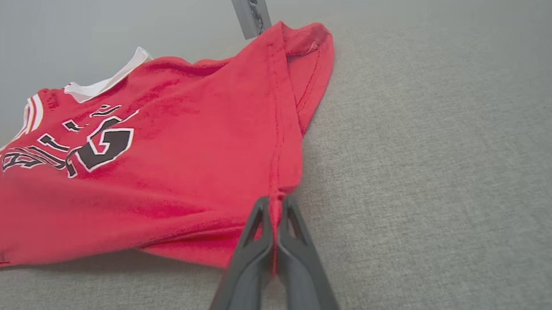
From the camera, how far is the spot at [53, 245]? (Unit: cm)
About 17.7cm

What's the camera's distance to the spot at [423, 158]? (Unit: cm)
About 17.0cm

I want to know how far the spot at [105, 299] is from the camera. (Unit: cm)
About 15.8cm

